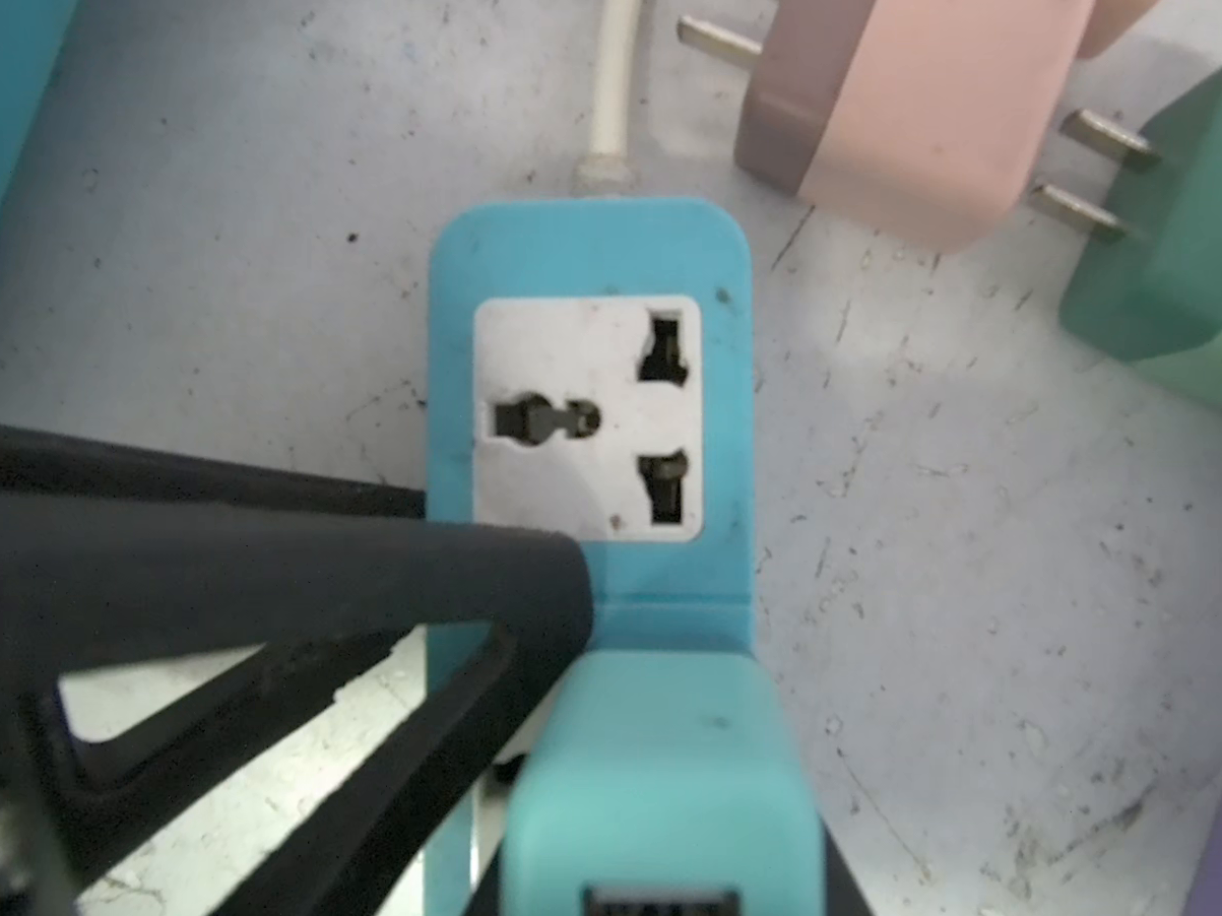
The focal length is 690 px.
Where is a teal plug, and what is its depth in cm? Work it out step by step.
Position in the image: (665, 835)
Edges: (501, 858), (823, 858)
Size in the image = 823 - 501 = 322 px
Physical size ≈ 2.5 cm
Distance = focal length * physical size / size in the image = 690 * 2.5 / 322 = 5.4 cm
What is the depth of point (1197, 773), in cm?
12.4
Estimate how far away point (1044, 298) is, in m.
0.129
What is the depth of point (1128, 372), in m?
0.128
